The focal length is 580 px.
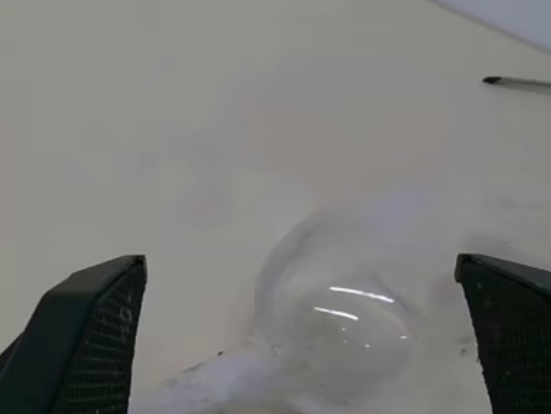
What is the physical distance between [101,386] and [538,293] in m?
0.059

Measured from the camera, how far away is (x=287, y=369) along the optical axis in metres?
0.198

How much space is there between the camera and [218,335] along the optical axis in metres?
0.199

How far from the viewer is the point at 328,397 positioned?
19.6cm

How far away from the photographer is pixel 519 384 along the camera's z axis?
8.3 cm

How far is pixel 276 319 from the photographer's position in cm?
21.2

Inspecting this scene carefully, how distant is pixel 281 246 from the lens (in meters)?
0.239

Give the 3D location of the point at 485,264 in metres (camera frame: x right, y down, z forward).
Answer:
(0.035, 0.009, 0.097)

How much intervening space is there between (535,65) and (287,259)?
33.3 centimetres

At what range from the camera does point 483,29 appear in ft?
1.579

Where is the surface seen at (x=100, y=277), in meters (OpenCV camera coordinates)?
(-0.026, 0.011, 0.084)

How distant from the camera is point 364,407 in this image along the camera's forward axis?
0.197 meters

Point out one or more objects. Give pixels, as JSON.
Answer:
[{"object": "wine glass", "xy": [347, 321]}]

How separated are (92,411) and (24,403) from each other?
0.012 metres
